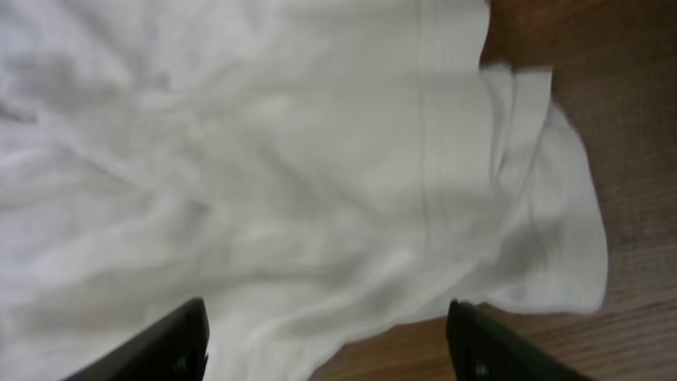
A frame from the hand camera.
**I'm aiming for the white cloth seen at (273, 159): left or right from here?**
left

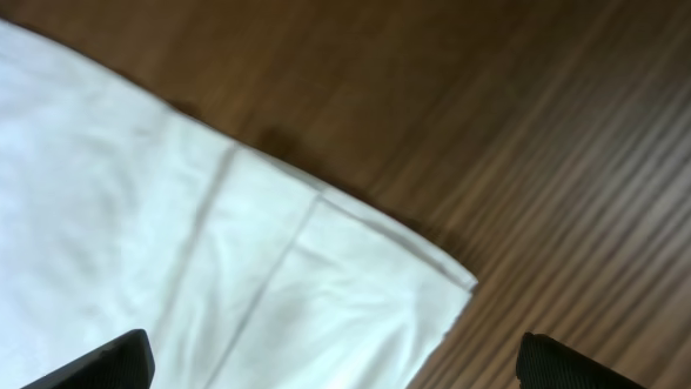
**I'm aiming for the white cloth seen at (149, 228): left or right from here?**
left

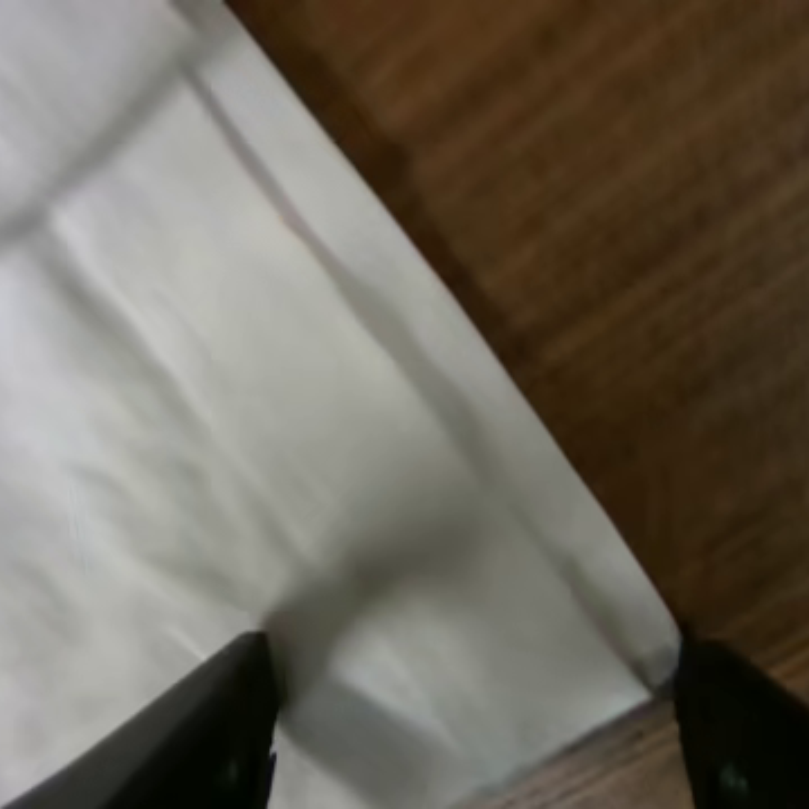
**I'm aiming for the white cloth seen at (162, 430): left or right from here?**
left

